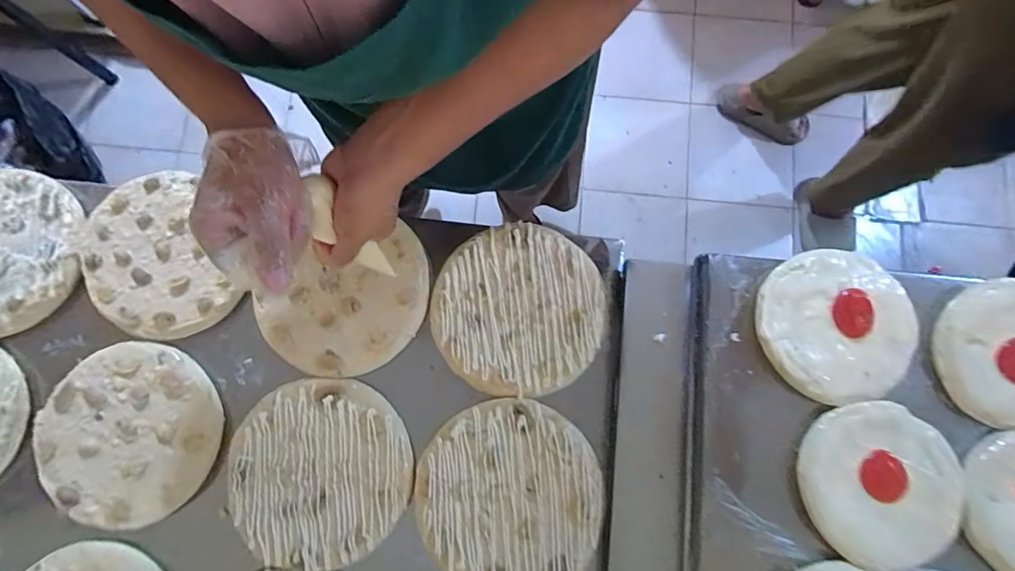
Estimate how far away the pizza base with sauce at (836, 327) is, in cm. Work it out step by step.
Endpoints: (754, 326), (918, 326)
Physical size ≈ 16.6 cm
Size in the image = 918 - 754 = 164 px
Focal length ≈ 450 px
Distance = focal length × physical size / size in the image = 450 × 16.6 / 164 = 45.5 cm
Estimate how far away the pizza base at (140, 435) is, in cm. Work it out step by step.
Endpoints: (31, 435), (223, 435)
Physical size ≈ 21.8 cm
Size in the image = 223 - 31 = 192 px
Distance = focal length × physical size / size in the image = 450 × 21.8 / 192 = 51.1 cm
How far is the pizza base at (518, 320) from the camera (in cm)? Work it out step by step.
Endpoints: (428, 309), (609, 309)
Physical size ≈ 21.0 cm
Size in the image = 609 - 428 = 181 px
Distance = focal length × physical size / size in the image = 450 × 21.0 / 181 = 52.2 cm
